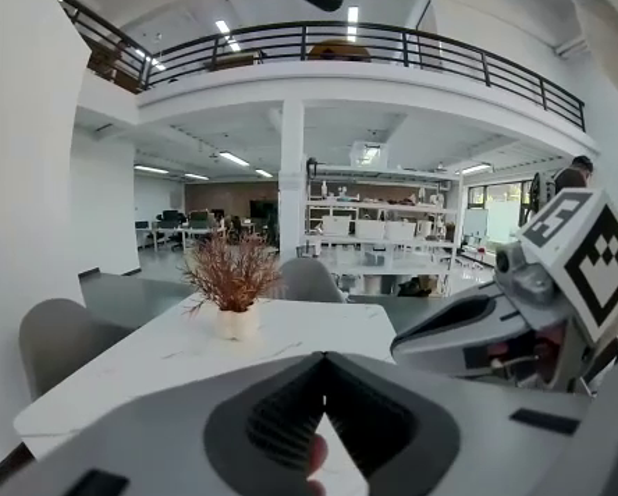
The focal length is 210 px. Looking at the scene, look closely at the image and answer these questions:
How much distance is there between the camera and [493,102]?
1788 millimetres

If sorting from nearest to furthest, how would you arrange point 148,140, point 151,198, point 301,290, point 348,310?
point 348,310
point 301,290
point 148,140
point 151,198

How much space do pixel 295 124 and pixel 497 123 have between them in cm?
258.7

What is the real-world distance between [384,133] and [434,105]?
1484 mm

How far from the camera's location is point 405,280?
2766 mm

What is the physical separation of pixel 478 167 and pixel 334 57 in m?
3.67

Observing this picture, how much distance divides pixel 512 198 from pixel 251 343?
21.097 feet

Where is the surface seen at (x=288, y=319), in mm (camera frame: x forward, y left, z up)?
(589, 59, -207)

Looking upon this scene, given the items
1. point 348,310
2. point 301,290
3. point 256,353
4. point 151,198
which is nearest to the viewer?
point 256,353

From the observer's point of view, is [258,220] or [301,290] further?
[258,220]

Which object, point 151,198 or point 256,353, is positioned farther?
point 151,198

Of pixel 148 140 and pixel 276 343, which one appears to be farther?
pixel 148 140

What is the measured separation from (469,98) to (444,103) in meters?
0.40

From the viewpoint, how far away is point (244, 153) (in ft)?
15.71

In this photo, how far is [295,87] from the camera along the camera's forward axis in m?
2.09

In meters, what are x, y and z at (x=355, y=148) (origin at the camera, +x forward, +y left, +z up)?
(2.368, -0.555, 1.210)

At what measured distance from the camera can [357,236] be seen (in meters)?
2.48

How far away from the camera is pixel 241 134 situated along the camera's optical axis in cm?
383.0

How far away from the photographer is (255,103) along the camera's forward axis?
223.5cm

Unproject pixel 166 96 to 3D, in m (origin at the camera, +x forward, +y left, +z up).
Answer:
(2.202, 1.954, 2.037)

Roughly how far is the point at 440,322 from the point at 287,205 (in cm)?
229.4

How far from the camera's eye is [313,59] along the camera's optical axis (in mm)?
2250

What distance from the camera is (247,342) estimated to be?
0.47 meters
